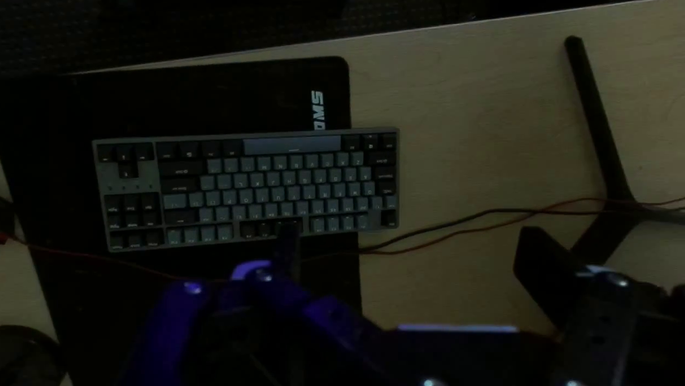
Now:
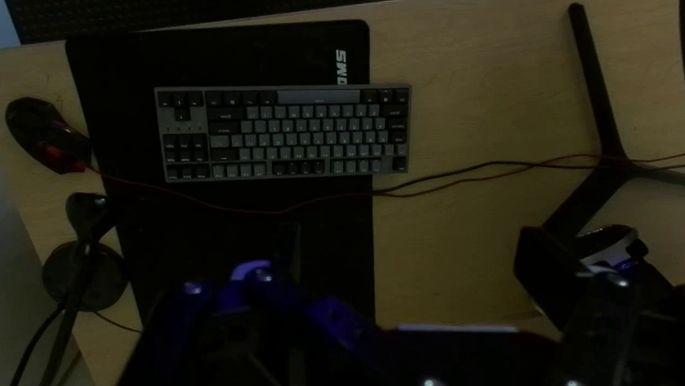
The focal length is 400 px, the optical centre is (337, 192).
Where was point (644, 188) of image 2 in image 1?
[653, 231]
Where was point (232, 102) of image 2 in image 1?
[189, 154]
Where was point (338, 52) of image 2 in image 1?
[314, 93]
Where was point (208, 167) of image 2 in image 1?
[161, 232]
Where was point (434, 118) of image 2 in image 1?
[425, 164]
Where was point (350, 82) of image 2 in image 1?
[329, 127]
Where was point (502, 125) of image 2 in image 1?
[500, 170]
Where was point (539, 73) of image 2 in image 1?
[538, 112]
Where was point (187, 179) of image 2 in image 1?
[136, 248]
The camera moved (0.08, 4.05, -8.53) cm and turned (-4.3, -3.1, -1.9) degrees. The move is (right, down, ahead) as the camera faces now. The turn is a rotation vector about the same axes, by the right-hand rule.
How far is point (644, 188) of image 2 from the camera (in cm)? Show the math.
Same point in image 1: (653, 231)
Lens distortion: small
Corrected for the turn = (653, 231) rotated by (4.3, 3.1, 1.9) degrees = (687, 213)
Parallax in x = 687 − 644 = 43 px
Pixels from centre = 687 − 337 = 350 px
Depth = (focal length × move right − pixels from centre × move ahead) ÷ parallax = (400 × 0.08 − 350 × (-8.53)) ÷ 43 = (32 − (-2985.5)) ÷ 43 = 3017.5 ÷ 43 = 70.2 cm
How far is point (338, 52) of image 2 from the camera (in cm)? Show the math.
Same point in image 1: (314, 93)
Lens distortion: small
Corrected for the turn = (314, 93) rotated by (4.3, 3.1, 1.9) degrees = (339, 60)
Parallax in y = 60 − 52 = 8 px, too small to triangulate
Depth ≈ 56.5 cm
